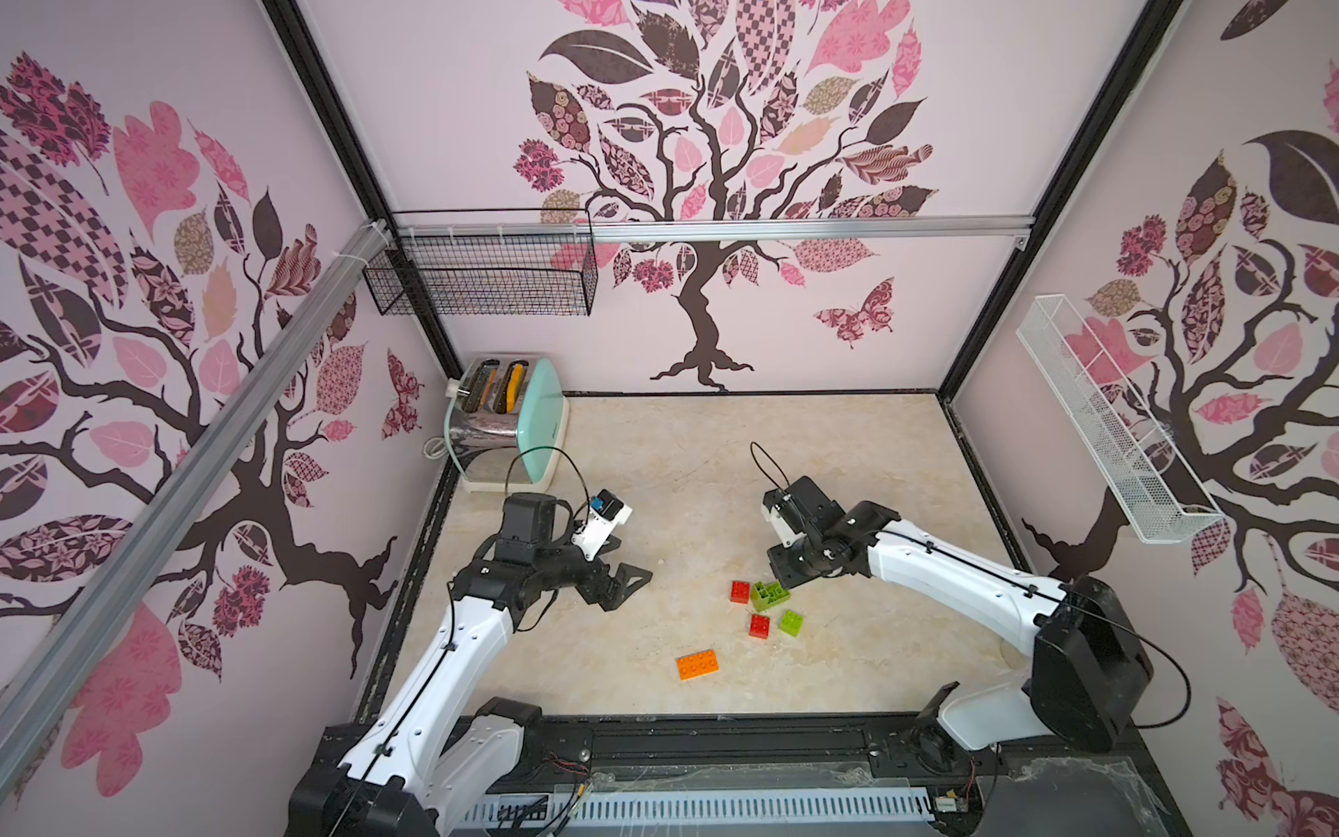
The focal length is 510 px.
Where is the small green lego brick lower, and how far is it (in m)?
(792, 623), 0.866 m
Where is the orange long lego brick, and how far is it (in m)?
(698, 664), 0.830 m
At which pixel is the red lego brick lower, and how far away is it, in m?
(760, 626), 0.859 m
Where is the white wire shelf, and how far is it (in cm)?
(1102, 416), 82.1 cm
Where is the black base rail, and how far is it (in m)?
(937, 750), 0.652 m
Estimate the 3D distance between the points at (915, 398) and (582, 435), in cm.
80.4
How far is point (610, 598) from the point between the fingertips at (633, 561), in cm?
10.1
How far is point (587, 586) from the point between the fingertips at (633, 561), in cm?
10.2
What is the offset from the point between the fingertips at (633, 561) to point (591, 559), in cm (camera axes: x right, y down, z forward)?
-4.8, -2.5, -9.1
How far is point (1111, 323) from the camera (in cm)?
80.1
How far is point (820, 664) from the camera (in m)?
0.838
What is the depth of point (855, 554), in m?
0.598
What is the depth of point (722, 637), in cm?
86.8
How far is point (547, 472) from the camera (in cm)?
105.1
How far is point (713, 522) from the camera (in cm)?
102.1
